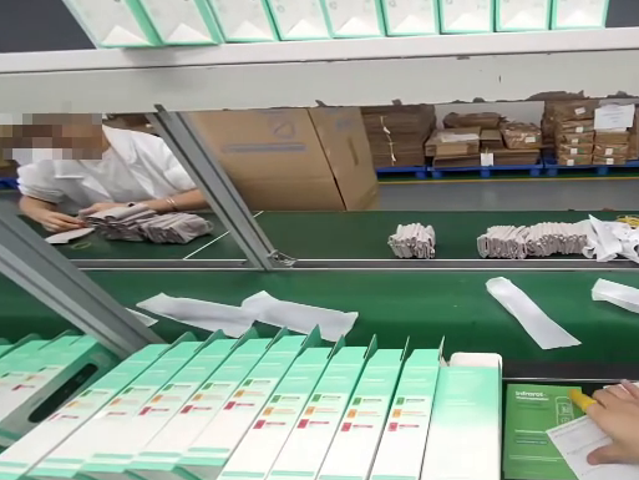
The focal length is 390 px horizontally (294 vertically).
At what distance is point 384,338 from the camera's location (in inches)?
25.90

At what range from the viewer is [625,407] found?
0.302 metres

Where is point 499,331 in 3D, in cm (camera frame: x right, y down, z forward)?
(28.5, 20.3, 60.0)

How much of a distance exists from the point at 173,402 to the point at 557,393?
17.36 inches

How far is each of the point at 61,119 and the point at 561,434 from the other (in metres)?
1.346

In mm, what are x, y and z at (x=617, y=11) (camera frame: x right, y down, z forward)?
(2265, -2493, 2792)

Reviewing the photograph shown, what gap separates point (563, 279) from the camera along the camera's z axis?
635 millimetres

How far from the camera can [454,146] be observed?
310.2 centimetres

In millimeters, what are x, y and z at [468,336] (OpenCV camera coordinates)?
(229, 212, 605)

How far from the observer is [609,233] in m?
0.692

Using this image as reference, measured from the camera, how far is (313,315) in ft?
2.415

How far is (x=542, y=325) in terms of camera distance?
521mm

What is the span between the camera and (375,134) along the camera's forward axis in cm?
333.6

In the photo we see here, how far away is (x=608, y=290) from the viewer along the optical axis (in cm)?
54.3
